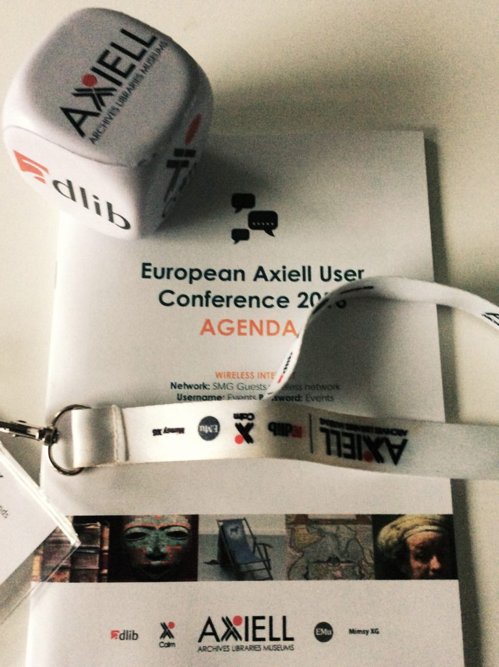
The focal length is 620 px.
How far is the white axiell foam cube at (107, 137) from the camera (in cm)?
21.9
